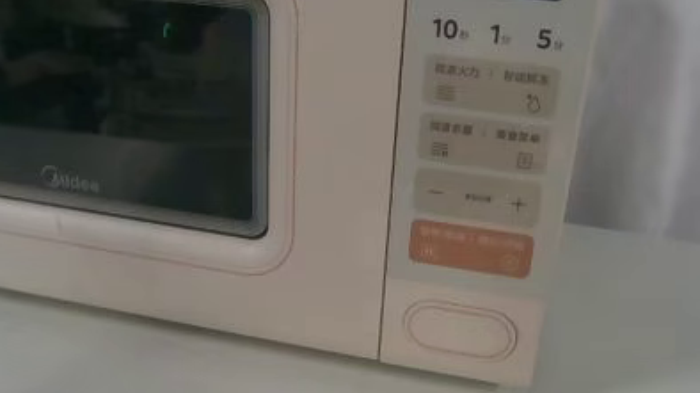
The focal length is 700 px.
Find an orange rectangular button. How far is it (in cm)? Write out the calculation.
Pixel: (452, 246)
Endpoints: (411, 239), (530, 258)
Size in pixels = √((530 - 411)² + (258 - 239)²) = 121 px
Real size ≈ 5.8 cm
Distance from the camera = focal length × real size / size in pixels = 700 × 5.8 / 121 = 33.6 cm
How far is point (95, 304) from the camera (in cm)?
40.5
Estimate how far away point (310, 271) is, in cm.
36.3
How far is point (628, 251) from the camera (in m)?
0.549
